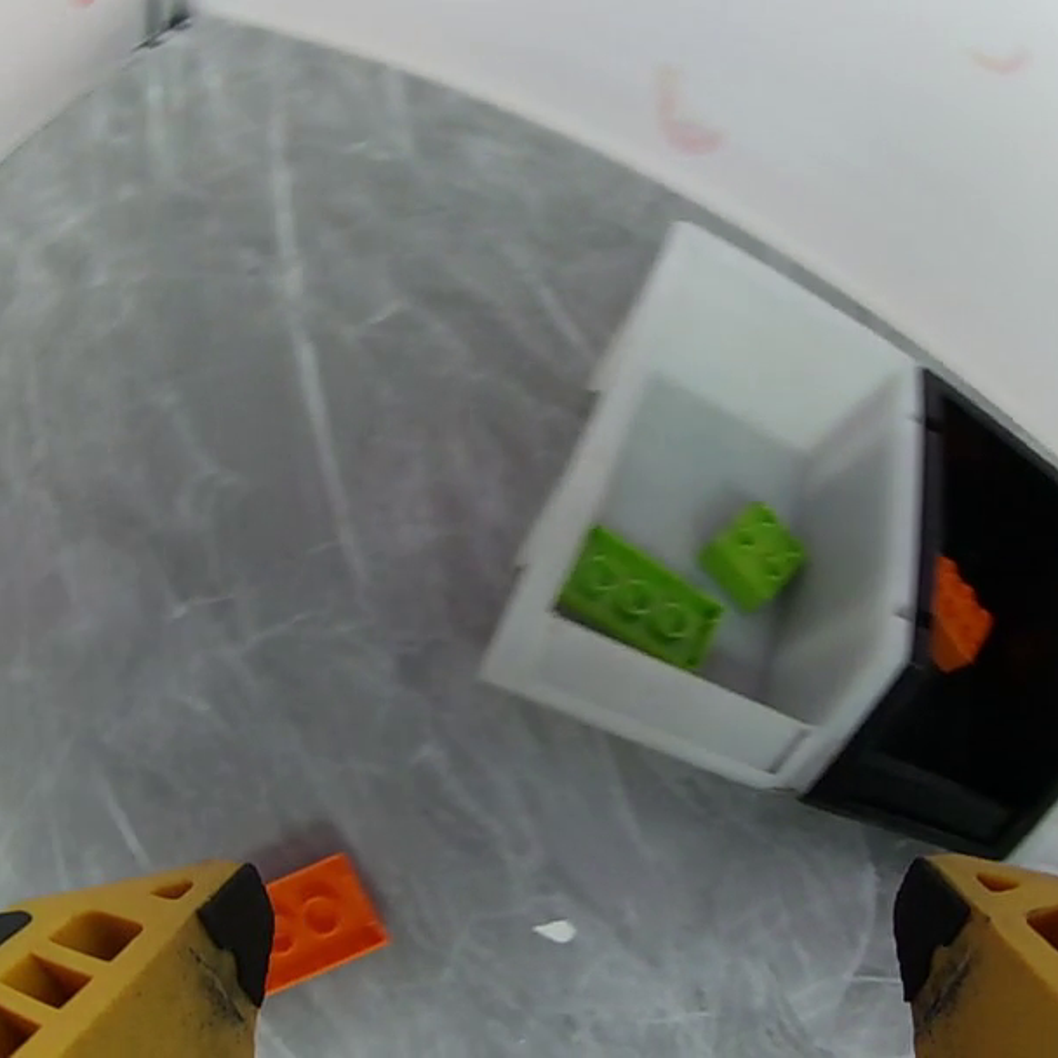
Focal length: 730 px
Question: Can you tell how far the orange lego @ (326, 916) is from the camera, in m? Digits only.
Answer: 0.19

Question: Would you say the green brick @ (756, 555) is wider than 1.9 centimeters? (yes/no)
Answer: yes

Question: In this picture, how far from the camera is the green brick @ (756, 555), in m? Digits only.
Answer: 0.28

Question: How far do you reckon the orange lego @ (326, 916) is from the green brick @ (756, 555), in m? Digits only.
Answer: 0.20

